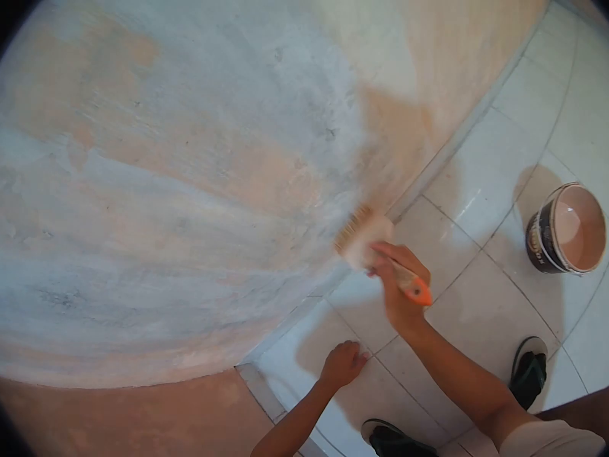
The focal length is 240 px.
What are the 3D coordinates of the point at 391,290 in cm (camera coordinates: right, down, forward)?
(12.1, 8.6, 30.4)

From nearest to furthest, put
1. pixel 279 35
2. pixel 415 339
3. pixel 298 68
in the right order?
pixel 279 35
pixel 298 68
pixel 415 339

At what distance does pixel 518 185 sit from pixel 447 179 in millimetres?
216

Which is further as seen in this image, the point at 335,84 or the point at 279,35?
the point at 335,84

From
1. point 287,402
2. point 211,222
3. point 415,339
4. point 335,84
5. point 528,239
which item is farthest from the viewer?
point 287,402

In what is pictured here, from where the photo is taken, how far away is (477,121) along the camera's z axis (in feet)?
1.610

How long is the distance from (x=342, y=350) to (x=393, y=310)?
0.324 meters

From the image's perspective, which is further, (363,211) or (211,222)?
(363,211)

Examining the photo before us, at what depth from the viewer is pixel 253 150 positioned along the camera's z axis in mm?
215

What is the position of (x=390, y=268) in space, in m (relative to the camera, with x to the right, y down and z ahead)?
(0.118, 0.054, 0.304)

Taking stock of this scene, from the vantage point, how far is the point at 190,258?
0.852 feet

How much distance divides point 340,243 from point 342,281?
0.261 meters

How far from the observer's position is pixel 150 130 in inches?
5.49

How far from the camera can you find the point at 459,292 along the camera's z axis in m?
0.472

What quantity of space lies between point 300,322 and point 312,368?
0.509ft

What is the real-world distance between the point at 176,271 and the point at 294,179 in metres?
0.186

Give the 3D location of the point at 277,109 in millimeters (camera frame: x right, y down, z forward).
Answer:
(-26, -111, 198)

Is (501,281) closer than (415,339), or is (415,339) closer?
(415,339)

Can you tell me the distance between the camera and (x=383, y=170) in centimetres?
38.6

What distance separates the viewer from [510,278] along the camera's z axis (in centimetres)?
40.0

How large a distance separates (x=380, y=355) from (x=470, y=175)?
54.2 cm

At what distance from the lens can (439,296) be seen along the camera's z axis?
0.497 metres

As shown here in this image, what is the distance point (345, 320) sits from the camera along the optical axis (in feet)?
2.021
